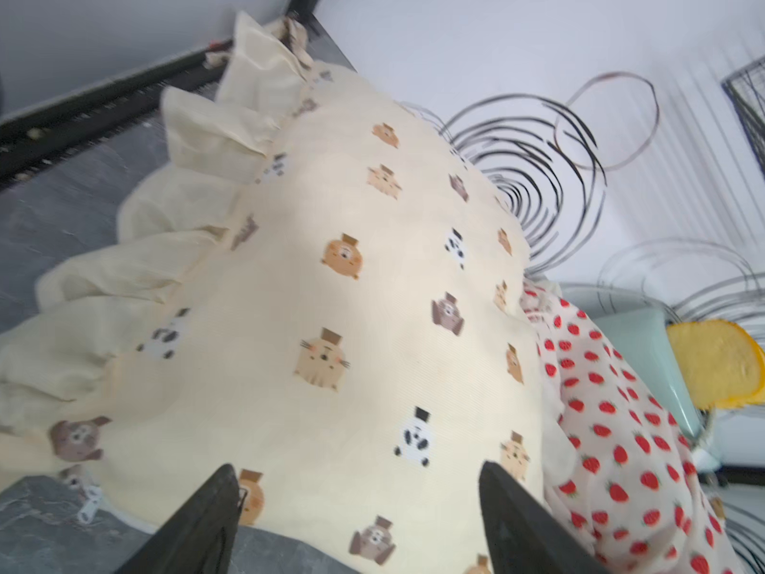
- gripper to the fabric at (630,503) move?? left right up down fwd back
Report lengths in meters.
- right: 0.276 metres, down: 0.239 metres, forward: 0.136 metres
